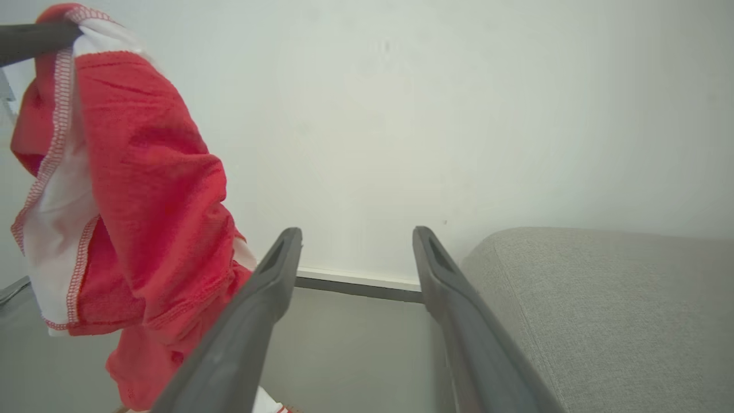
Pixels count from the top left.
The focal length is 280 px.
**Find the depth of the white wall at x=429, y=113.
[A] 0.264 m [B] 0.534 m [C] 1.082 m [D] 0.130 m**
[B]

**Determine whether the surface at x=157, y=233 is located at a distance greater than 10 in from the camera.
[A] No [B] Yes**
[A]

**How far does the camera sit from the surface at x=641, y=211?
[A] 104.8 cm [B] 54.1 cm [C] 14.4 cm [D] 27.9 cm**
[B]

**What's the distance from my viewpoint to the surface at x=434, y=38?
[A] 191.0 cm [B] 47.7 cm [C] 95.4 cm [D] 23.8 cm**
[B]

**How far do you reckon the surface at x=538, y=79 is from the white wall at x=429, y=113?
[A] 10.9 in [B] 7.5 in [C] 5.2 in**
[B]

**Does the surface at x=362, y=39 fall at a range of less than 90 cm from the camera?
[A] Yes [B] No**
[A]

